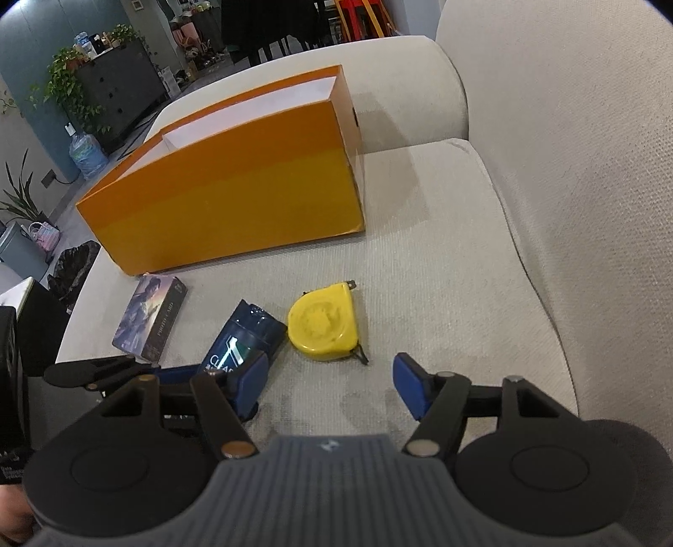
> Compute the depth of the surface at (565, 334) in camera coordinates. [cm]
19.0
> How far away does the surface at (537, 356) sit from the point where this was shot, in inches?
7.4
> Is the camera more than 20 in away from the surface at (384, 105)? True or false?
False.
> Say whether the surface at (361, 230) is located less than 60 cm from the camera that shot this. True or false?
True.
